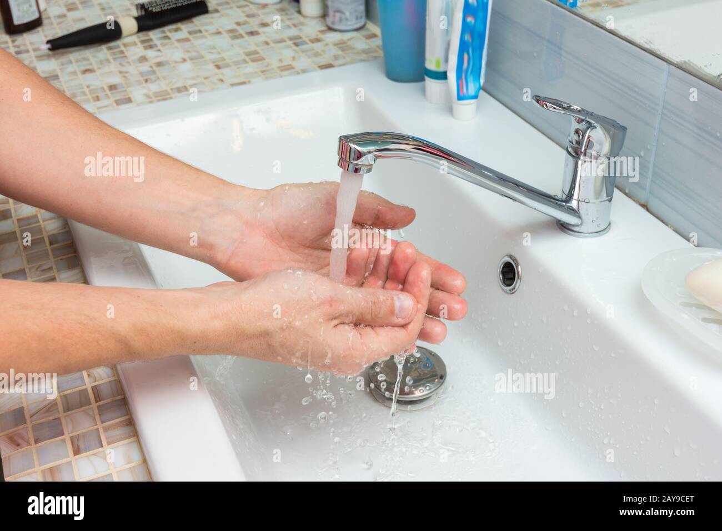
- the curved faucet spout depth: 915 mm.
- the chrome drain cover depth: 1067 mm.
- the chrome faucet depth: 976 mm.
